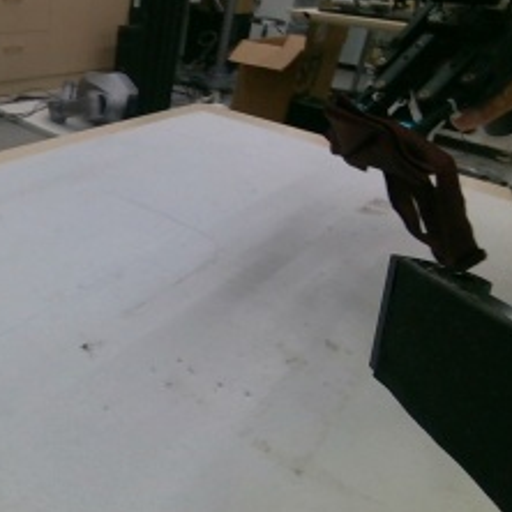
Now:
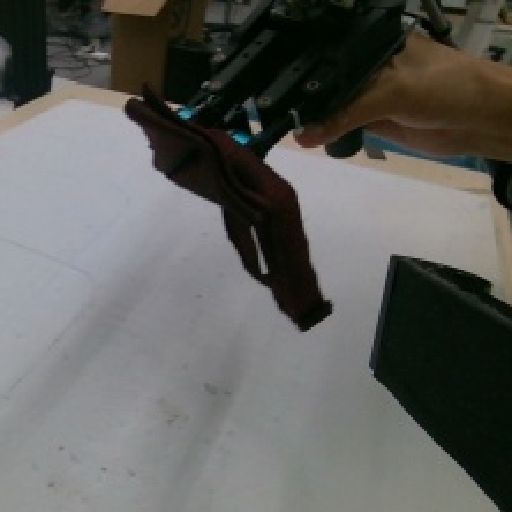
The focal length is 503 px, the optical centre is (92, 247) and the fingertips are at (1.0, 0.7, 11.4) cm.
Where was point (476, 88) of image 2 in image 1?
out of view
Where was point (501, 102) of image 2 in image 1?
out of view
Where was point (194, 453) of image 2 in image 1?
[312, 391]
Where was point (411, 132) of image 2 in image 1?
out of view
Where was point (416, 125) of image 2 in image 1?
out of view
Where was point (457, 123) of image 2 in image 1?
out of view
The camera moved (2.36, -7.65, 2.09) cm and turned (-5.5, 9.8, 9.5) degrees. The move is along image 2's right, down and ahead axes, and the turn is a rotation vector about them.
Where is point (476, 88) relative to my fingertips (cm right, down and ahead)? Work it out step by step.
In image 1: out of view, so can't triangulate
Estimated depth ≈ 25.5 cm
Right of the camera ≈ 19.7 cm
Down from the camera ≈ -8.1 cm
Offset = (right, down, depth) − fingertips = (19.7, -8.1, 25.5) − (1.0, 0.7, 11.4) = (18.7, -8.8, 14.1) cm
Between the fingers? no
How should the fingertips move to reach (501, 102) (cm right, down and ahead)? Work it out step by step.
In image 1: out of view, so can't triangulate
Estimated depth ≈ 25.7 cm
Right of the camera ≈ 21.2 cm
Down from the camera ≈ -7.5 cm
Offset = (right, down, depth) − fingertips = (21.2, -7.5, 25.7) − (1.0, 0.7, 11.4) = (20.2, -8.2, 14.3) cm
Between the fingers? no
